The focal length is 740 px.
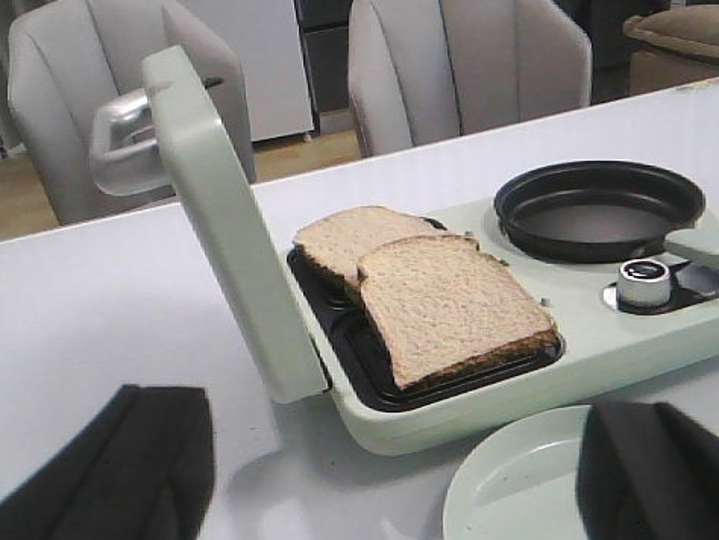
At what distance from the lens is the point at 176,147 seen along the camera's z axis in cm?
33.9

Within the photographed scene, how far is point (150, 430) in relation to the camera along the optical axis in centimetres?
9.8

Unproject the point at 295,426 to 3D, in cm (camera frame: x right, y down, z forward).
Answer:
(-4.4, 10.9, 51.9)

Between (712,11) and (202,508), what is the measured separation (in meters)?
1.964

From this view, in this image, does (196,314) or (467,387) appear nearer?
(467,387)

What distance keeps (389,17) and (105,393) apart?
1021 mm

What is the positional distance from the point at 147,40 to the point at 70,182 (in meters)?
0.360

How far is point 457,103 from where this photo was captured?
1.480m

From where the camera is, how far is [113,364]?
62.4 centimetres

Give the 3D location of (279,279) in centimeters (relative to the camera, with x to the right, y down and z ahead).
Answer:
(-3.8, 0.5, 36.0)

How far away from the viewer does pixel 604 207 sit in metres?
0.637

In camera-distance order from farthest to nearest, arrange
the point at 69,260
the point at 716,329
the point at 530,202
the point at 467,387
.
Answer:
the point at 69,260, the point at 530,202, the point at 716,329, the point at 467,387

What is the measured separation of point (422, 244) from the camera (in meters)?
0.542

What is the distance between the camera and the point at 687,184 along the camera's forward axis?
23.72 inches

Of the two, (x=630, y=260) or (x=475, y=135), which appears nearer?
(x=630, y=260)

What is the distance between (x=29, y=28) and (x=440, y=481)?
147.4 cm

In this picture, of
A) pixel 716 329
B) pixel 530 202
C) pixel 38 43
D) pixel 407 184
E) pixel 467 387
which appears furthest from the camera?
pixel 38 43

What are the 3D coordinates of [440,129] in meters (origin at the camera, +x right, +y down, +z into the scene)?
(0.162, -0.280, 1.476)

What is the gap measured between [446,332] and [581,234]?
0.192 meters

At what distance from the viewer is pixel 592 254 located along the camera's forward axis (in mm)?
538

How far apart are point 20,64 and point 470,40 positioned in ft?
2.935

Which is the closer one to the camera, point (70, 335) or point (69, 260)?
point (70, 335)

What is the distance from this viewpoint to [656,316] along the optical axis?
0.474m
